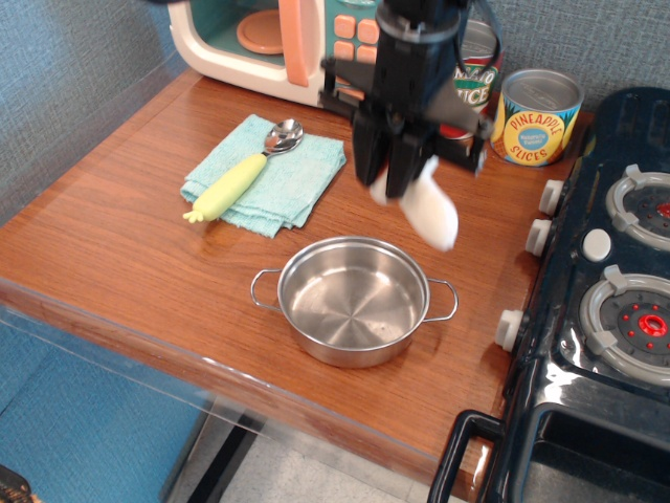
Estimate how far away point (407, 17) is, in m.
0.297
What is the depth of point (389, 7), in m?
0.300
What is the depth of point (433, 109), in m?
0.331
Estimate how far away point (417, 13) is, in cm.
29.2
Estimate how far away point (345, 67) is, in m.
0.352
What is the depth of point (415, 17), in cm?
29.4
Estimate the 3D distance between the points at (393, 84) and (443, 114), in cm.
3.0
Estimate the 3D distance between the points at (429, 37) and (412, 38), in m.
0.008
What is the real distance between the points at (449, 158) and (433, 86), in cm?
4.0
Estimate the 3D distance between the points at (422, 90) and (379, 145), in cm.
5.8
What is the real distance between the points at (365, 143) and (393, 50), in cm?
6.0
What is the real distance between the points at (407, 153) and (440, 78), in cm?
4.3
